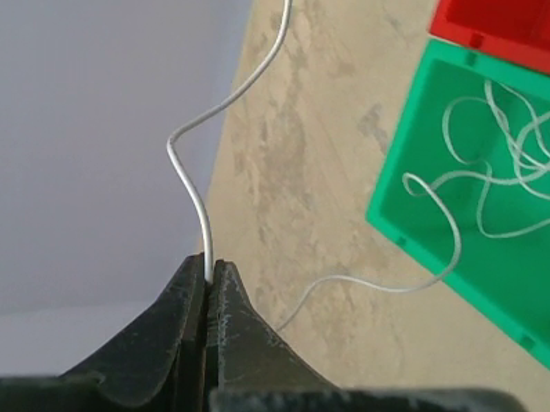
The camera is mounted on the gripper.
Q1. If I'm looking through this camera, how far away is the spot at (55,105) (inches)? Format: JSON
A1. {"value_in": 23.9}

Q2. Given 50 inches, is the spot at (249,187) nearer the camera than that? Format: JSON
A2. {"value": true}

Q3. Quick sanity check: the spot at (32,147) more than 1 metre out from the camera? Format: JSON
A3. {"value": false}

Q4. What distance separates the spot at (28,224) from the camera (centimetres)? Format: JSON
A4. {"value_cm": 66.9}

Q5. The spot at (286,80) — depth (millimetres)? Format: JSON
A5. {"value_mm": 558}

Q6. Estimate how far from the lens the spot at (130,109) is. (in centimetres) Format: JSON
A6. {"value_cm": 65.3}

